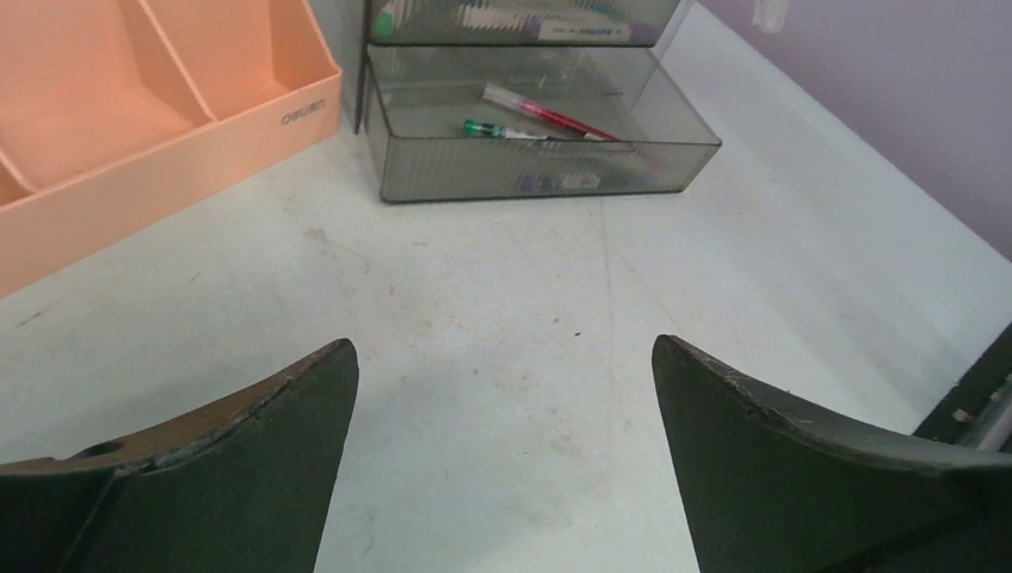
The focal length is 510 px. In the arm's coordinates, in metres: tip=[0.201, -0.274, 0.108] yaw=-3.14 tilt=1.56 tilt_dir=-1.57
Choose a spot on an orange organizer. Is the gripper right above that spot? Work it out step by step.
Orange organizer: at (166, 94)
Where the gripper would land: (434, 467)
Offset right in the picture ~ -0.161 m
Offset up in the picture ~ 0.159 m
Picture right, in the arm's axes = (cos(yaw), sin(yaw)) = (cos(-3.14), sin(-3.14)) = (-1.000, -0.002)
Picture up, in the arm's axes = (-sin(yaw), cos(yaw)) = (0.002, -1.000)
Move = offset right * picture right + offset up * picture up = -0.161 * (-1.000, -0.002) + 0.159 * (0.002, -1.000) = (0.161, -0.159) m
New position = tip + move = (0.201, -0.274) + (0.161, -0.159) = (0.362, -0.433) m
Length of the move = sqrt(0.161**2 + (-0.159)**2) = 0.226 m
Lined up (within 0.02 m)? 0.226 >= 0.02, so no
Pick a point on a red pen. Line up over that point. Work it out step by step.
Red pen: at (500, 96)
Where the gripper would land: (434, 467)
Offset right in the picture ~ 0.020 m
Offset up in the picture ~ 0.269 m
Picture right, in the arm's axes = (cos(yaw), sin(yaw)) = (cos(-3.14), sin(-3.14)) = (-1.000, -0.002)
Picture up, in the arm's axes = (-sin(yaw), cos(yaw)) = (0.002, -1.000)
Move = offset right * picture right + offset up * picture up = 0.020 * (-1.000, -0.002) + 0.269 * (0.002, -1.000) = (-0.019, -0.269) m
New position = tip + move = (0.201, -0.274) + (-0.019, -0.269) = (0.182, -0.543) m
Length of the move = sqrt((-0.019)**2 + (-0.269)**2) = 0.270 m
Already lined up (within 0.02 m)? 0.270 >= 0.02, so no
